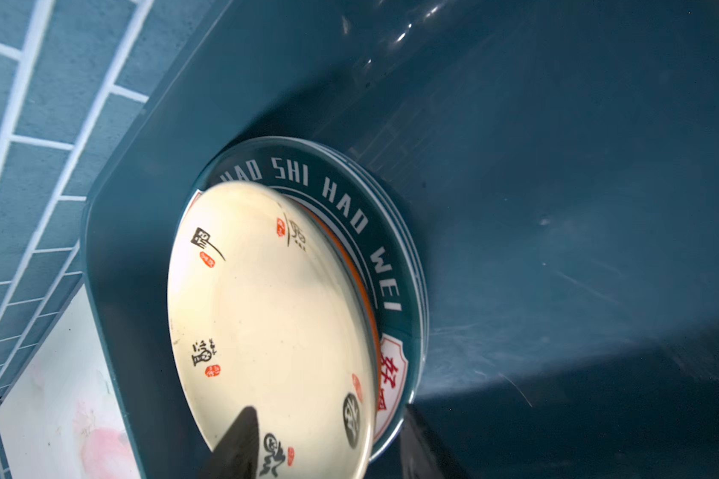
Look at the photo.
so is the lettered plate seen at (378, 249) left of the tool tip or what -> no
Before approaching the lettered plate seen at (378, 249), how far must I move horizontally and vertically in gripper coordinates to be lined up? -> 2.6 cm right, 2.9 cm up
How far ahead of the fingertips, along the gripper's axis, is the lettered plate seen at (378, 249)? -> around 5.7 cm
